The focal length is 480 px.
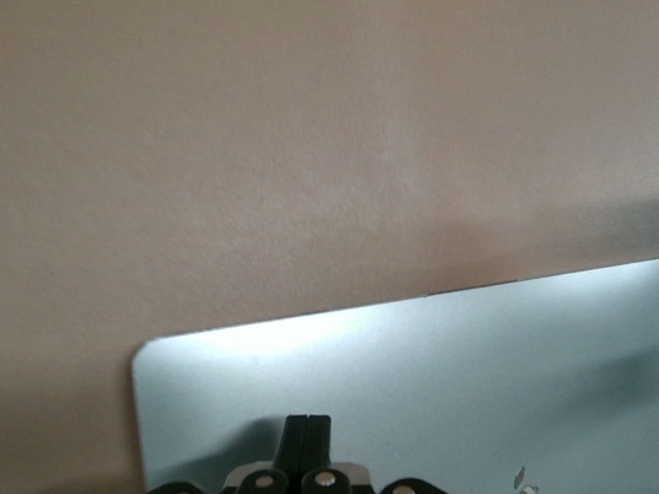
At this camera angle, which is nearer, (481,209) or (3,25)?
(3,25)

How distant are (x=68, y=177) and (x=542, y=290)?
0.22 m

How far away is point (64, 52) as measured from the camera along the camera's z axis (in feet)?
0.57

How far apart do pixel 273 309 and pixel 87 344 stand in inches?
2.66

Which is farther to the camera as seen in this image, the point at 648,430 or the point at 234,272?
the point at 648,430

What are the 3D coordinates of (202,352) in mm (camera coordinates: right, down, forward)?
(-46, 38, 173)

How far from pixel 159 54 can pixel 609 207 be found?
252 mm

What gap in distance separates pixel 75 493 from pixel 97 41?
16.1 centimetres

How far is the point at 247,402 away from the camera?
0.18 metres

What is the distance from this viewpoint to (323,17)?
218mm

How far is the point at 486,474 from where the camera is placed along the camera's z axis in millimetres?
215

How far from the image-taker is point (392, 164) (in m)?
0.22

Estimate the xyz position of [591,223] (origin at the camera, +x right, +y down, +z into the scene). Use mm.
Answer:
(150, -14, 269)

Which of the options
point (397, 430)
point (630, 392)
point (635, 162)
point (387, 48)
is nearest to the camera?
point (397, 430)

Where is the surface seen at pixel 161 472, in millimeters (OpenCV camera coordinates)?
(-58, 78, 163)

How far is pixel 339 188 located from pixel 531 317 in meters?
0.12

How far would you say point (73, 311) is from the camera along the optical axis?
0.17 metres

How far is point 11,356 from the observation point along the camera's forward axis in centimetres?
15.6

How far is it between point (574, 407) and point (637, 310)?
74 mm

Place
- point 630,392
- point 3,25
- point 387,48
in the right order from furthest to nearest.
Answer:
point 630,392
point 387,48
point 3,25

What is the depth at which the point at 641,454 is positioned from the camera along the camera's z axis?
0.26 metres

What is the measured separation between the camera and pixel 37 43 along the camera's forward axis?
0.17m

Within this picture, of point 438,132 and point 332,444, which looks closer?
point 332,444
